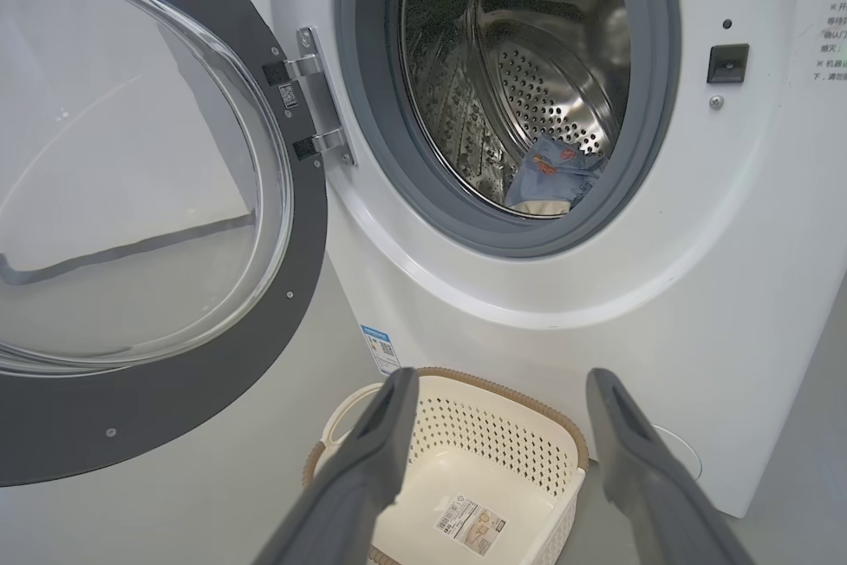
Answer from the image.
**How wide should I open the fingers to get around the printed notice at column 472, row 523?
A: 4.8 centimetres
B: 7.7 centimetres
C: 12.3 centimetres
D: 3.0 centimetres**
A: 4.8 centimetres

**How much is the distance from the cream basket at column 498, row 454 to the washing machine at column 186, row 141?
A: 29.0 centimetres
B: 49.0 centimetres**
B: 49.0 centimetres

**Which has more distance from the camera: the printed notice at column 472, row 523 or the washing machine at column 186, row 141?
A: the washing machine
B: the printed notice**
B: the printed notice

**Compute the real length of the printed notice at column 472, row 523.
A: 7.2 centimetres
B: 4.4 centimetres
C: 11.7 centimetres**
A: 7.2 centimetres

